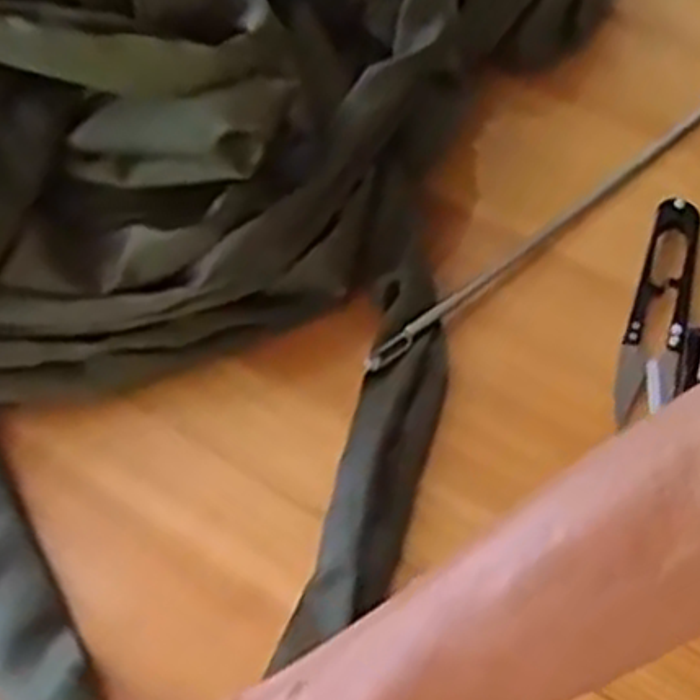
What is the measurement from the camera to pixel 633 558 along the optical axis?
0.26 metres

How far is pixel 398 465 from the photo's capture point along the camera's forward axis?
14.89 inches

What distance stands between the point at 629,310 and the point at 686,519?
166 mm

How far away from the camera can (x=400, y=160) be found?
17.33 inches

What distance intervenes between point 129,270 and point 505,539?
0.20 m

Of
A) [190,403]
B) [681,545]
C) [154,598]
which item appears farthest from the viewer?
[190,403]

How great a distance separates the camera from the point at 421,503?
0.38 metres

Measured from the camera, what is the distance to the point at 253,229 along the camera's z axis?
412 millimetres

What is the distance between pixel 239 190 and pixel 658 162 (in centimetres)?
17.3

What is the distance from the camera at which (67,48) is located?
393 millimetres

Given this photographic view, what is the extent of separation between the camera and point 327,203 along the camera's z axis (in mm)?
422

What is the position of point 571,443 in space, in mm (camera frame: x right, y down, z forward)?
(79, 33, 383)

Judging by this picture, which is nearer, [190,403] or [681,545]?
[681,545]

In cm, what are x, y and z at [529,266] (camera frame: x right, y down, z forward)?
(7.2, -3.3, 43.2)

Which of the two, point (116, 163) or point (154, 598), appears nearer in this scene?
point (154, 598)

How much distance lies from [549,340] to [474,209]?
0.07m

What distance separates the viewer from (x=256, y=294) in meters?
0.43

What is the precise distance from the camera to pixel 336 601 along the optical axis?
1.138 feet

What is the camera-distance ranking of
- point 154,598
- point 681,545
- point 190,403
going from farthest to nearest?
point 190,403 → point 154,598 → point 681,545

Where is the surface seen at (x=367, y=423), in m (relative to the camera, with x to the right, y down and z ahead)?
(0.007, 0.026, 0.392)

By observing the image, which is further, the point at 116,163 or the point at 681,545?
the point at 116,163

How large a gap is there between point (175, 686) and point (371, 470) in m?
0.09

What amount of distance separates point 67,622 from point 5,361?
10.1 centimetres
